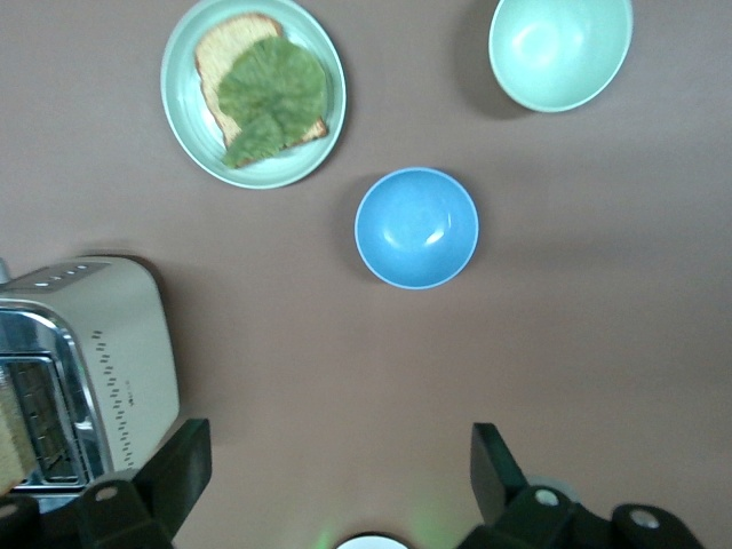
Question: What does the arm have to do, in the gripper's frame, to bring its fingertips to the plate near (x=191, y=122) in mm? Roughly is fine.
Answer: Head 190 mm to the left, 208 mm up and 349 mm forward.

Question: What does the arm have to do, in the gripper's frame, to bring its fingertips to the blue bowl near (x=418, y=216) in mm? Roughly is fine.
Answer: Head 67 mm to the right, 104 mm up and 376 mm forward.

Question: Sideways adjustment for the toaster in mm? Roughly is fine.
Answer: Roughly 259 mm to the left for the toaster.

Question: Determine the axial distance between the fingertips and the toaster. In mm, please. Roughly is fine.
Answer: The toaster is 252 mm ahead.

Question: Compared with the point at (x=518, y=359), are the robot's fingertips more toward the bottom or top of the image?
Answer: The robot's fingertips are nearer the bottom of the image than the point at (x=518, y=359).

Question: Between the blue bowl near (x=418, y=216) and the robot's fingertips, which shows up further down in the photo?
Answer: The robot's fingertips are further down in the photo.

